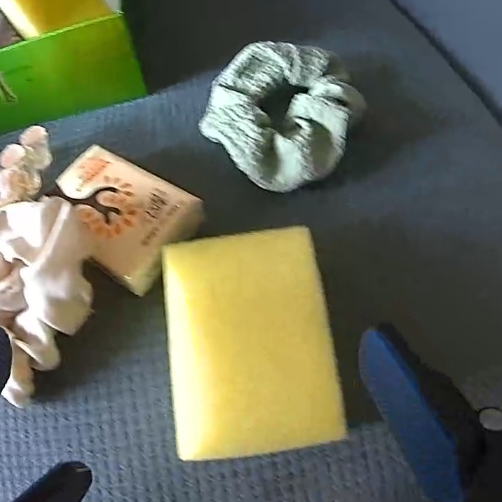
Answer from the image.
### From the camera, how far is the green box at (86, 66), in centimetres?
roughly 26.2 centimetres

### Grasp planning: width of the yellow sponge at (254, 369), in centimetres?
roughly 6.3 centimetres

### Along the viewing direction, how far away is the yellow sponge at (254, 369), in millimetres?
roughly 153 millimetres

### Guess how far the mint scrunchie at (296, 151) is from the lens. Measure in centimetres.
roughly 21.0 centimetres

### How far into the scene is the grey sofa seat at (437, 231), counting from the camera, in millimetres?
roughly 205 millimetres

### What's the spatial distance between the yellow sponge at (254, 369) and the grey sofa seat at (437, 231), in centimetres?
roughly 13.0 centimetres

